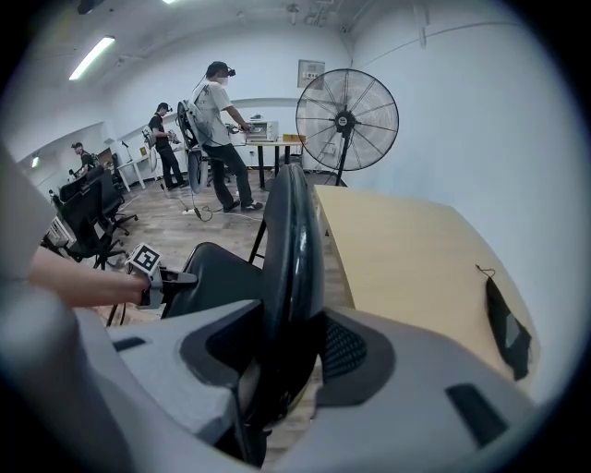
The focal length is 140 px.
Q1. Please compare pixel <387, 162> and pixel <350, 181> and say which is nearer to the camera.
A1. Pixel <387, 162>

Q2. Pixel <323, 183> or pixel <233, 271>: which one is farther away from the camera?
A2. Pixel <323, 183>

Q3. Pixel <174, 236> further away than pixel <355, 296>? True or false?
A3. True

